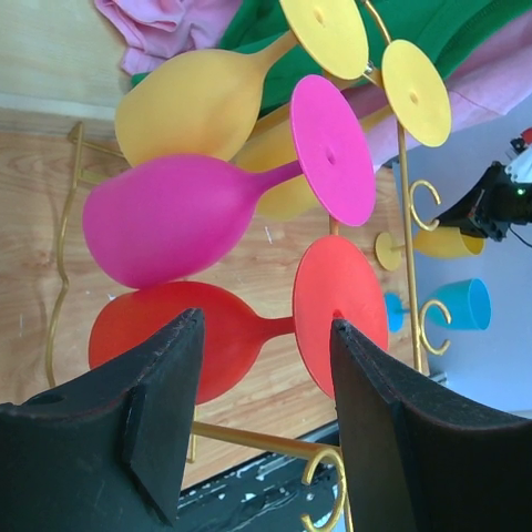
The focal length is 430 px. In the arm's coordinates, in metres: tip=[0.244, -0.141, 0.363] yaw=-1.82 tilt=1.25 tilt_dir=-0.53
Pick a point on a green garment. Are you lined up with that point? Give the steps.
Green garment: at (446, 28)
Going straight down, the gripper lands at: (103, 350)
Gap right in the image ≈ 0.199 m
Gap up in the image ≈ 0.271 m
Image right, in the arm's axes = (cos(yaw), sin(yaw)) = (cos(-1.82), sin(-1.82)) = (-0.247, -0.969)
Image up, in the arm's axes = (-sin(yaw), cos(yaw)) = (0.969, -0.247)
Move = gap right * image right + gap up * image up = 0.199 * (-0.247, -0.969) + 0.271 * (0.969, -0.247) = (0.213, -0.260) m
New position = tip + move = (0.244, -0.141) + (0.213, -0.260) = (0.457, -0.401) m
Distance to move = sqrt(0.213^2 + (-0.260)^2) = 0.336 m
Lined up (within 0.02 m)? 0.336 >= 0.02, so no
